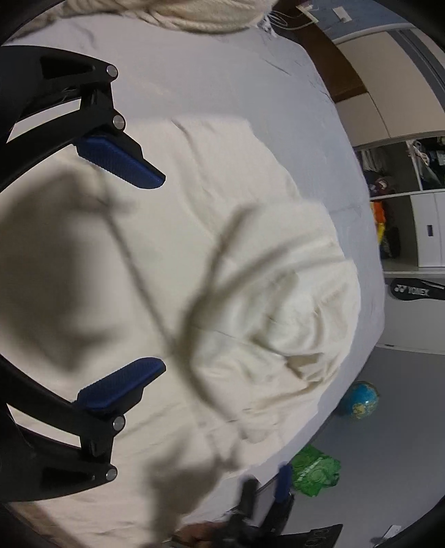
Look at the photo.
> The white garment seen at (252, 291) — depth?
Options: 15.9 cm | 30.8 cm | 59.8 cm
15.9 cm
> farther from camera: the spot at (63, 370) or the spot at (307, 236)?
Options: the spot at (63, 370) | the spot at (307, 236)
the spot at (307, 236)
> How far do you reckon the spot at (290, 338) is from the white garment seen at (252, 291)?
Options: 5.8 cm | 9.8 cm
5.8 cm
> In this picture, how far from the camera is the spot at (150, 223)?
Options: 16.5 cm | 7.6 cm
16.5 cm
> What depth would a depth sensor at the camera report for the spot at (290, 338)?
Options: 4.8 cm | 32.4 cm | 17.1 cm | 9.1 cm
17.1 cm
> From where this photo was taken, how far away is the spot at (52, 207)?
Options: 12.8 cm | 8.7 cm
12.8 cm
